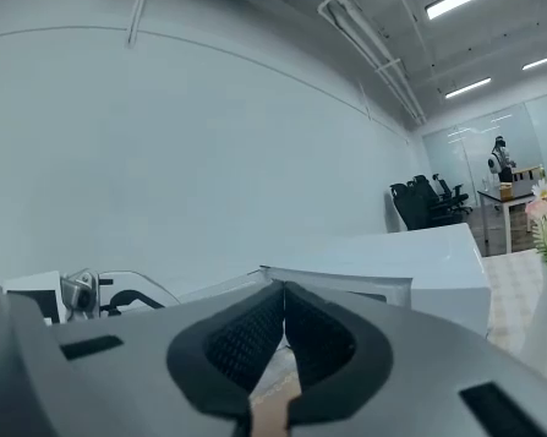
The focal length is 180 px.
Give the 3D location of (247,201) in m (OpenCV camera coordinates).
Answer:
(-0.123, -0.081, 0.876)

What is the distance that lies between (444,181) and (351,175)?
4.238 meters

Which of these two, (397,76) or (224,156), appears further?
(397,76)

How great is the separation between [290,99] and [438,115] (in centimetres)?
494.1

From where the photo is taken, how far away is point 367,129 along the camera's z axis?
76.18 inches

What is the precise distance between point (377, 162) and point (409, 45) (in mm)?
2754

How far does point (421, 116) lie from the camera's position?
10.904ft

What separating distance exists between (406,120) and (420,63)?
1544mm

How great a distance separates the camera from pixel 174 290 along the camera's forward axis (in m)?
0.646

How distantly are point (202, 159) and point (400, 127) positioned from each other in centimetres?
424.5

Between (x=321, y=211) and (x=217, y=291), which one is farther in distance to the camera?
(x=321, y=211)

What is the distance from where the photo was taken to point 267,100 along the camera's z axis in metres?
1.002

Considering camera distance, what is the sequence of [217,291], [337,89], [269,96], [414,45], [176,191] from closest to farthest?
[217,291] → [176,191] → [269,96] → [337,89] → [414,45]

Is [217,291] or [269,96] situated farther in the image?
[269,96]

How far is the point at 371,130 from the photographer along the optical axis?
6.574 ft

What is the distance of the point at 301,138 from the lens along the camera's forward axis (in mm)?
1152

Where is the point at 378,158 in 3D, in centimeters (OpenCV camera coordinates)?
(130.8, -72.3, 200.5)

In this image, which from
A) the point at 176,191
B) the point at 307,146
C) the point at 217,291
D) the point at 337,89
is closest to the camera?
the point at 217,291

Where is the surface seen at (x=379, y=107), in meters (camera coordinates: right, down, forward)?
(1.794, -1.842, 2.475)

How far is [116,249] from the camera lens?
0.538 m

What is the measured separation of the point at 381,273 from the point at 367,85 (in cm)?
329.8

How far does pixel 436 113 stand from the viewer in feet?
10.721

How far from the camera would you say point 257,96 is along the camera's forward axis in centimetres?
95.7
